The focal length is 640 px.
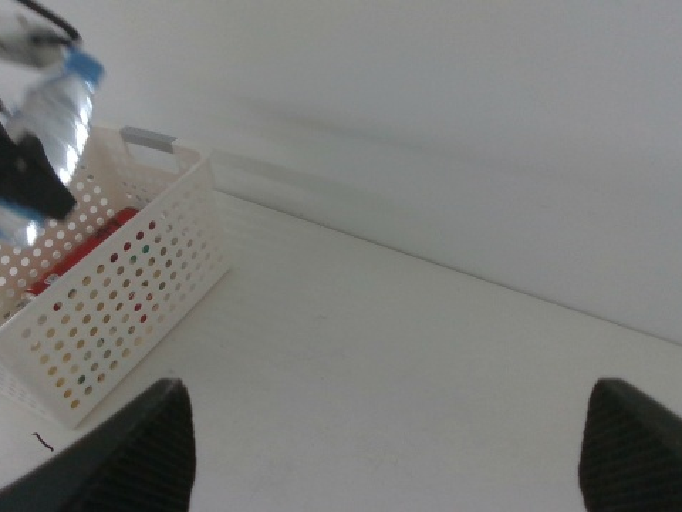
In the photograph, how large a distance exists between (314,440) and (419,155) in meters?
0.255

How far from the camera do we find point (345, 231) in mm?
697

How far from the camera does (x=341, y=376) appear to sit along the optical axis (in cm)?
55.9

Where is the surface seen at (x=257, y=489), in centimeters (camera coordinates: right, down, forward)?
(-6.3, 17.8, 48.9)

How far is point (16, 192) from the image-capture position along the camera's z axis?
47.0 centimetres

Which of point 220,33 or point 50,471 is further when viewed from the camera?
point 220,33

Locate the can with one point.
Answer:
[91, 246]

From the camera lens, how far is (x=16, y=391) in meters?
0.534

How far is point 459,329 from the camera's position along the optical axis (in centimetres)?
57.9

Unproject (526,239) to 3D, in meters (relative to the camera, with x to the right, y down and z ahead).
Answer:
(0.160, -0.014, 0.554)

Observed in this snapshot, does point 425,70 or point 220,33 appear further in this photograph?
point 220,33

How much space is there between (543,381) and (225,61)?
0.415 meters

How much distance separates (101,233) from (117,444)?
0.677 m

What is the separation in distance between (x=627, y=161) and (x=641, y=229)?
2.40 inches

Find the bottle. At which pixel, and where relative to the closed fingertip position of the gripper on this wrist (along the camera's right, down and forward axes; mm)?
(53, 117), offset (-221, -135, 361)

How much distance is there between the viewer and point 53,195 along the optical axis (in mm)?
489

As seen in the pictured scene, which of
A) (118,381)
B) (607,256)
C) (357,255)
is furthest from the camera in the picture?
(357,255)

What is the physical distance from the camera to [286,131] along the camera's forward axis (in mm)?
642

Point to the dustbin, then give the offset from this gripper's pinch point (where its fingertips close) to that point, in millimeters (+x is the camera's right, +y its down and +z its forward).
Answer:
(114, 320), offset (-203, 23, 437)

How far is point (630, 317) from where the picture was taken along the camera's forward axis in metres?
0.545
